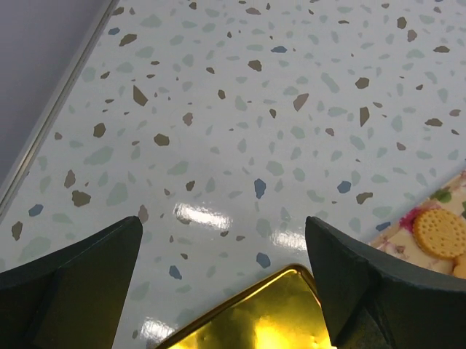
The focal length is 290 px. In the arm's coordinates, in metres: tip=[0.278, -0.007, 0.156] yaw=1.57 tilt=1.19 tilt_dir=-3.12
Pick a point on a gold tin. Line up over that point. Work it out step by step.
Gold tin: at (277, 313)
Where the gripper would land: (232, 250)
Offset right in the picture ≈ 0.042 m
Offset up in the picture ≈ -0.057 m
Picture right, in the arm's axes = (cos(yaw), sin(yaw)) = (cos(1.57), sin(1.57)) = (0.001, 1.000)
Picture up, in the arm's axes = (-sin(yaw), cos(yaw)) = (-1.000, 0.001)
Move = offset right × picture right + offset up × picture up = 0.042 × (0.001, 1.000) + (-0.057) × (-1.000, 0.001) = (0.057, 0.042) m
Goal = tip + move = (0.278, -0.007) + (0.057, 0.042) = (0.335, 0.035) m
Length of the move = √(0.057² + 0.042²) = 0.071 m
Lined up already (within 0.02 m)? 0.071 ≥ 0.02, so no
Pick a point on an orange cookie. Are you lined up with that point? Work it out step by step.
Orange cookie: at (439, 230)
Where the gripper would land: (232, 250)
Offset right in the picture ≈ 0.196 m
Offset up in the picture ≈ 0.015 m
Picture right, in the arm's axes = (cos(yaw), sin(yaw)) = (cos(1.57), sin(1.57)) = (0.001, 1.000)
Picture up, in the arm's axes = (-sin(yaw), cos(yaw)) = (-1.000, 0.001)
Move = offset right × picture right + offset up × picture up = 0.196 × (0.001, 1.000) + 0.015 × (-1.000, 0.001) = (-0.015, 0.196) m
Goal = tip + move = (0.278, -0.007) + (-0.015, 0.196) = (0.263, 0.189) m
Length of the move = √((-0.015)² + 0.196²) = 0.197 m
Lined up (within 0.02 m)? 0.197 ≥ 0.02, so no
